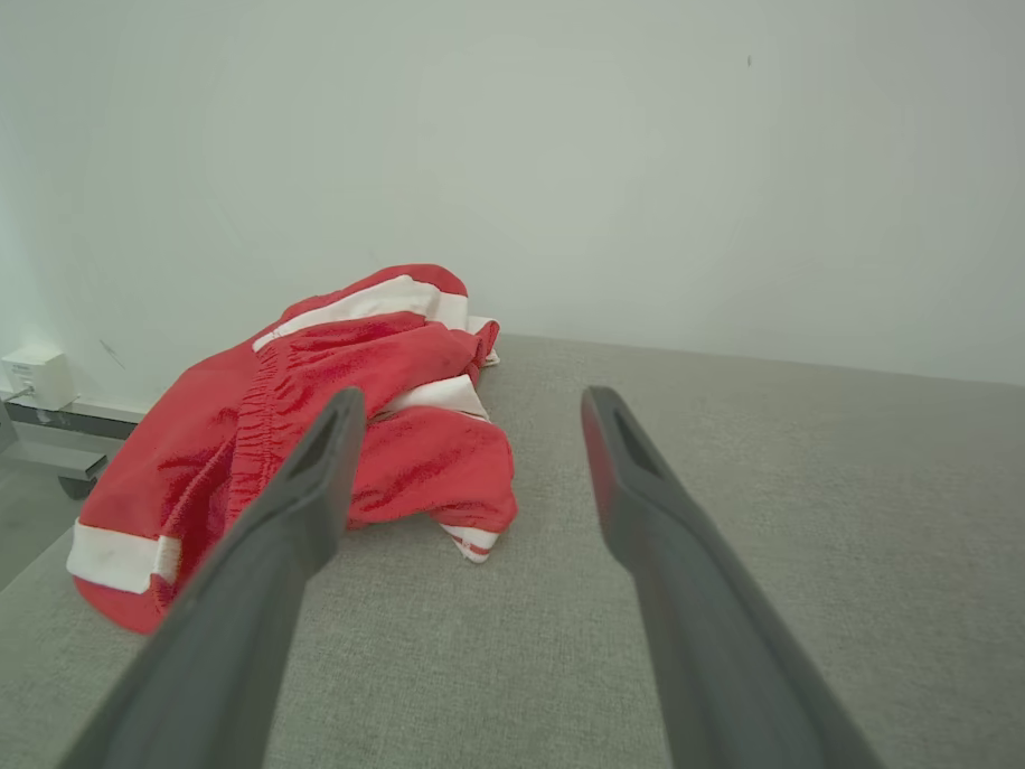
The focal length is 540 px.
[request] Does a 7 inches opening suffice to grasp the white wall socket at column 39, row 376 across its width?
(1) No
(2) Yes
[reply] 2
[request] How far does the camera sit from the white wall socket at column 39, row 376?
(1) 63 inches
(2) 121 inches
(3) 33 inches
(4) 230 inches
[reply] 3
